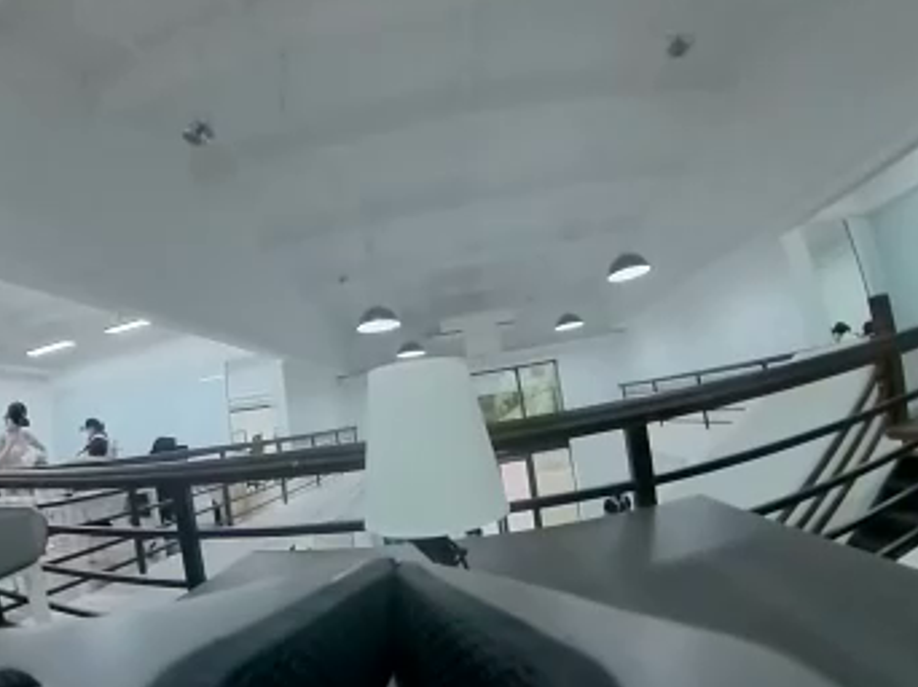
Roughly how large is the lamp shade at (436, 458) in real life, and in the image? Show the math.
True span ≈ 17.3 cm
Edge pixels: (436, 358), (436, 535)
Apparent span = 535 − 358 = 177 px
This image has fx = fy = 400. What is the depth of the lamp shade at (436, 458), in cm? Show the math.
Depth = focal length × true span / apparent span = 400 × 17.3 / 177 = 39.1 cm
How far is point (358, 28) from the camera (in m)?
2.17
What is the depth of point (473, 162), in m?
3.65
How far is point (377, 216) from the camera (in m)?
4.26
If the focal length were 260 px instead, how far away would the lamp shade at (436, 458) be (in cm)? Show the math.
Depth = focal length × true span / apparent span = 260 × 17.3 / 177 = 25.4 cm
